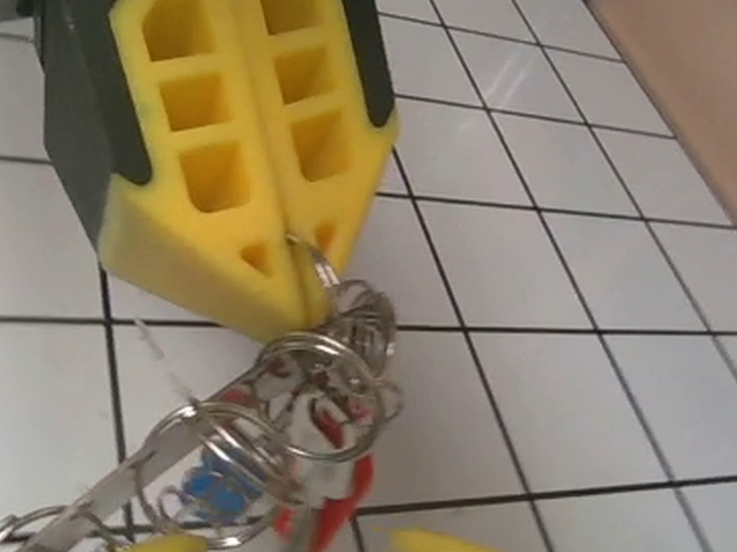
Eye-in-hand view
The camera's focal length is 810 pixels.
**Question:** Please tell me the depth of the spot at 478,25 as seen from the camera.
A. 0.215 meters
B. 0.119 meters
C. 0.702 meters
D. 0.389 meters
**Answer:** C

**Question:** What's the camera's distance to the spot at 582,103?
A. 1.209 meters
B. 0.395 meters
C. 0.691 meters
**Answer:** C

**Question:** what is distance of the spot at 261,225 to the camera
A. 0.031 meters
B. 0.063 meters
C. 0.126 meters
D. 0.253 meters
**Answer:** C

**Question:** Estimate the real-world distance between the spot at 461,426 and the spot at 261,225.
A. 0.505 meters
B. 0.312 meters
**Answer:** B

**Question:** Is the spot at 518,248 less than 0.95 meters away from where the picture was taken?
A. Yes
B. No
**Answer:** A

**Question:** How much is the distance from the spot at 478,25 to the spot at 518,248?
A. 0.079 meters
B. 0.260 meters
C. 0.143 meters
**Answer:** B

